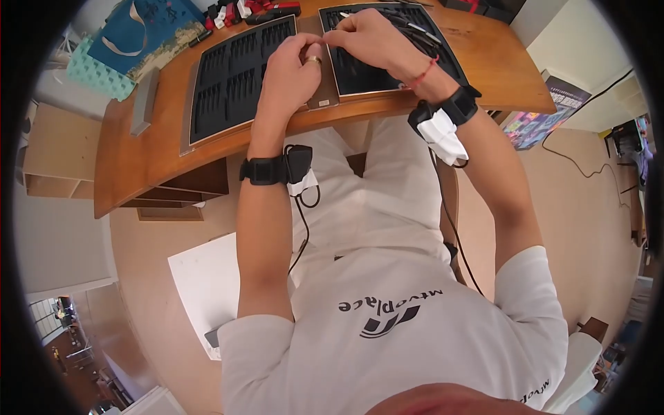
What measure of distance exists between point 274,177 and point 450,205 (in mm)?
451

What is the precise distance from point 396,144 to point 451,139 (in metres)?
0.30

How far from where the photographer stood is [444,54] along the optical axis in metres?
0.27

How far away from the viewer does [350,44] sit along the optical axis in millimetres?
198

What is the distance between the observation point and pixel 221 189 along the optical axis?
52.6 centimetres

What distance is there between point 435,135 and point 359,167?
0.35 m

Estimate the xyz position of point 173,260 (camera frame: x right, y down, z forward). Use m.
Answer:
(-0.553, 0.179, 0.533)

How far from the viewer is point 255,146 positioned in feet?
0.79

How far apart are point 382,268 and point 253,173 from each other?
230mm

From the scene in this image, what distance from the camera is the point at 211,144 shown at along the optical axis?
310 millimetres

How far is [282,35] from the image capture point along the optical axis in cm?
29.6

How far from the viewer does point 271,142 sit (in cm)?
24.1

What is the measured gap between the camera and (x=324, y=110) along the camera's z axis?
29.6 cm

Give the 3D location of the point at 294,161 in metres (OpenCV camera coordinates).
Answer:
(-0.058, -0.059, 0.266)

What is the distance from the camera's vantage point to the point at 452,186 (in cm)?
50.3

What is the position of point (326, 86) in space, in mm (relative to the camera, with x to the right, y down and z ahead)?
(-20, -185, 288)
